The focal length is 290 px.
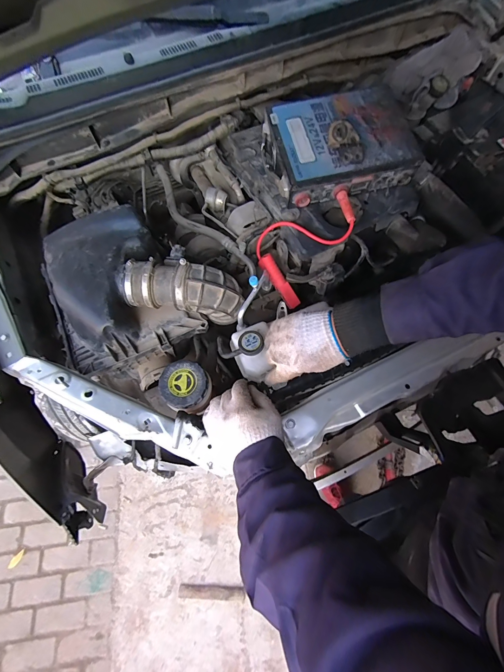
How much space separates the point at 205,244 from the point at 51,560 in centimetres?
149.1

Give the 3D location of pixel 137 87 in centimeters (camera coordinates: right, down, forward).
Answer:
(-24.0, -52.2, 61.9)

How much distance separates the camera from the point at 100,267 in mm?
553

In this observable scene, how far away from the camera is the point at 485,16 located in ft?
2.751

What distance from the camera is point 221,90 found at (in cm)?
68.1

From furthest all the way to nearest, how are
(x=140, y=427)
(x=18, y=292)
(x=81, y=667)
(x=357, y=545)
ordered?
(x=81, y=667) > (x=18, y=292) > (x=140, y=427) > (x=357, y=545)

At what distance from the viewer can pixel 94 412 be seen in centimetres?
49.7

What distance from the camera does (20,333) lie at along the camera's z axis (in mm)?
549

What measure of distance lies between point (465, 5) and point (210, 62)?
76.3 centimetres

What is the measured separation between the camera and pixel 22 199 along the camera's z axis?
0.707 metres

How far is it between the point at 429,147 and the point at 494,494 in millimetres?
901

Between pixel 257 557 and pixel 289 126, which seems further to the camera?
pixel 289 126

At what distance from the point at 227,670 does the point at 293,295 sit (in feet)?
4.701

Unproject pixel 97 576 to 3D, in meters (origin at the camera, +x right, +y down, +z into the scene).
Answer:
(-0.659, 1.028, 1.259)

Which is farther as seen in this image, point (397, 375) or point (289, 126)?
point (289, 126)

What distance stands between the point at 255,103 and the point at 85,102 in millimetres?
389

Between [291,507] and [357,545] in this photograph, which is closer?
[357,545]

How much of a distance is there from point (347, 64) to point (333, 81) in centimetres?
4.5

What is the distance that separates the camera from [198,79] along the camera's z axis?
2.104 feet

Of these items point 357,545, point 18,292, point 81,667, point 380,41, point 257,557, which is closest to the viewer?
point 357,545

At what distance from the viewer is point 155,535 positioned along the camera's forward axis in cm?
130.7

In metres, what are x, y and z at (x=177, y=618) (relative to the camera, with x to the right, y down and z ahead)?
(-0.296, 1.124, 1.173)

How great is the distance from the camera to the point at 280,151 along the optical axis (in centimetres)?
62.7
